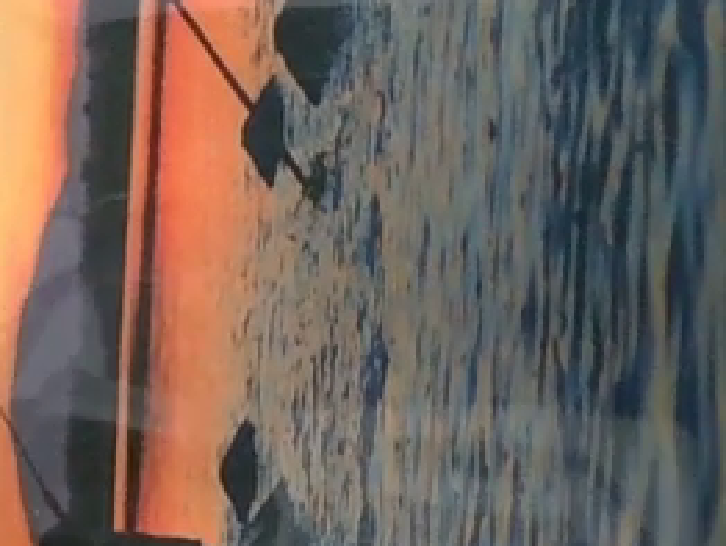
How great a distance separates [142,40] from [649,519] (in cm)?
11.8

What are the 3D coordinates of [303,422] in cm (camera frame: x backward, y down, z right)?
(-17.0, 2.4, -0.9)

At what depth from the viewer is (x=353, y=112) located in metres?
0.174

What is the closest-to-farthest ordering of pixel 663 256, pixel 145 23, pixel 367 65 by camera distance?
pixel 663 256, pixel 367 65, pixel 145 23

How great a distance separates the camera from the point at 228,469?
0.175 m

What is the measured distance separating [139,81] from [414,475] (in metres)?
0.086

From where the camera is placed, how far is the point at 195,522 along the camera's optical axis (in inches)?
6.94

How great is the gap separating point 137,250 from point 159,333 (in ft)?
0.051

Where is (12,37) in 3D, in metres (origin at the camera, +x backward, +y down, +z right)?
(-0.208, -0.045, -0.067)

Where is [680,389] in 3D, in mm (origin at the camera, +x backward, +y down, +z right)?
(-146, 16, 43)

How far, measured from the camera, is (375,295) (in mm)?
168

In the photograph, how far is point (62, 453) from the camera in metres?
0.190

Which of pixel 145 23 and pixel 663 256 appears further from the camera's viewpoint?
pixel 145 23

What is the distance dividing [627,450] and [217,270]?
7.3 cm

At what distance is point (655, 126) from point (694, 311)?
0.026 metres

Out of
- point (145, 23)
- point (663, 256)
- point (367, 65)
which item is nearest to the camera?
point (663, 256)

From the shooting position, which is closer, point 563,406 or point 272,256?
point 563,406

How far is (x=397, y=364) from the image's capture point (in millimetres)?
165

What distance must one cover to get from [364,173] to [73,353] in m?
0.063

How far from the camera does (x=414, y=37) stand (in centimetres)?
17.1

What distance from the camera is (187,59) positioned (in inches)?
7.48

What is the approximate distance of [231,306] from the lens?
0.179 metres
